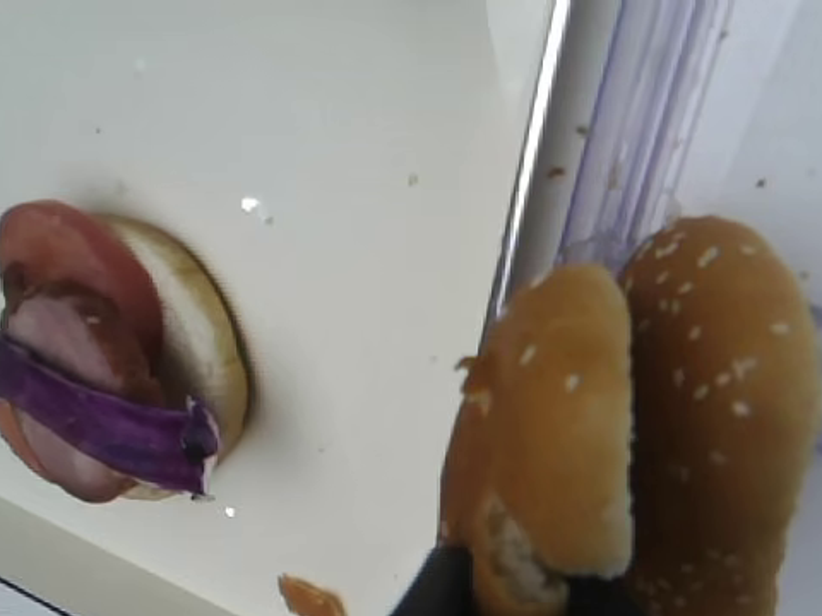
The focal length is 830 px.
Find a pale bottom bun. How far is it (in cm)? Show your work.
Pixel: (201, 367)
Edges: (146, 225), (234, 446)
Apparent span = √((234 - 146)² + (446 - 225)²) = 238 px
True span ≈ 6.9 cm
Distance from the camera = focal length × true span / apparent span = 830 × 6.9 / 238 = 24.1 cm
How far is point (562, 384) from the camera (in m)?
0.097
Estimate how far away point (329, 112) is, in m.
0.217
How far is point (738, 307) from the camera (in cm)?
13.2
